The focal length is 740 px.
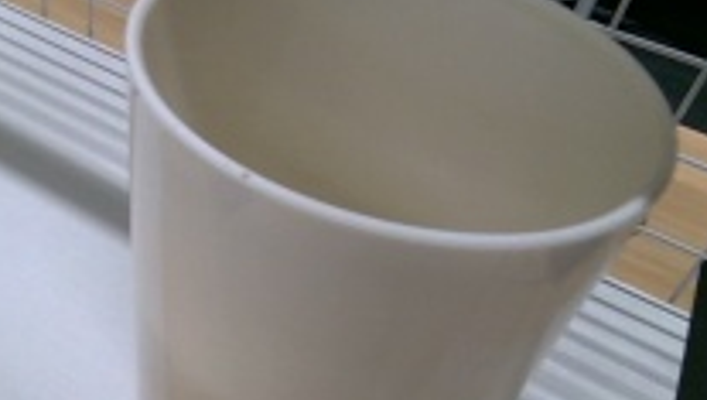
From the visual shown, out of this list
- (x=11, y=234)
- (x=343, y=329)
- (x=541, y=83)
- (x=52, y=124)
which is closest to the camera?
(x=343, y=329)

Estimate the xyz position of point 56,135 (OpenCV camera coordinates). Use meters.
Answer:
(-0.098, -0.022, 0.235)

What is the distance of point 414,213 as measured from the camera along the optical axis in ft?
0.489

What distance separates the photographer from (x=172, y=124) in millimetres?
79

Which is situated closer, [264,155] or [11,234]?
[264,155]

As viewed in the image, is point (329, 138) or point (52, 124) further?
point (52, 124)

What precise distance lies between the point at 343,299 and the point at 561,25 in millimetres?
66

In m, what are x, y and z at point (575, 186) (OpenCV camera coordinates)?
(0.034, -0.002, 0.121)

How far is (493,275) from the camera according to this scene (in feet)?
0.261

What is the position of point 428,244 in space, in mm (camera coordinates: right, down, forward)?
(7, 4, 75)

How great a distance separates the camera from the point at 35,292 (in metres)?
0.185

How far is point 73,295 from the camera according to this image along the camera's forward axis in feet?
0.613

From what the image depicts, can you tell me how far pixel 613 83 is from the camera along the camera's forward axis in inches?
4.52

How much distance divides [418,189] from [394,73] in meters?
0.023

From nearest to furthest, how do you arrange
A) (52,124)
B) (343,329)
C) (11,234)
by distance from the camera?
(343,329) < (11,234) < (52,124)

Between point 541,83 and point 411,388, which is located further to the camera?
point 541,83

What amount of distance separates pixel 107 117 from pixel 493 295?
7.71 inches

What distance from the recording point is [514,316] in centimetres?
8.8

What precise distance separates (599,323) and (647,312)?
0.018 m

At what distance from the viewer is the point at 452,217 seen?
145mm

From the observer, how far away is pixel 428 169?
145 millimetres

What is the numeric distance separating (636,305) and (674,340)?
0.55 inches

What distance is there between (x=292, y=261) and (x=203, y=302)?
0.061 ft
